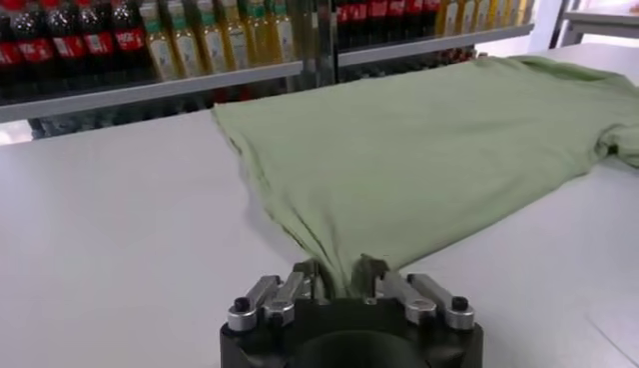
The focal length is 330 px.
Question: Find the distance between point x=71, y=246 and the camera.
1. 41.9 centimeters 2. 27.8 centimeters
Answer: 2.

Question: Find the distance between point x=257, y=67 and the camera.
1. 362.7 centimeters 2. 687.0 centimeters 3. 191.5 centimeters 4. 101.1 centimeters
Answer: 4.

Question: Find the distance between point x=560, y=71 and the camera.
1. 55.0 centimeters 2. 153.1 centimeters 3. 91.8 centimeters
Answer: 1.

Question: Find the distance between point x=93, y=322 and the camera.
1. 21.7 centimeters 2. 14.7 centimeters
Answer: 1.

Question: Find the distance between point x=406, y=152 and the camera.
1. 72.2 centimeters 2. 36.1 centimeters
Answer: 2.

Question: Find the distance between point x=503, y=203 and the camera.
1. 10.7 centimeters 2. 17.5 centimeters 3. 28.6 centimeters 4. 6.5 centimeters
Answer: 3.

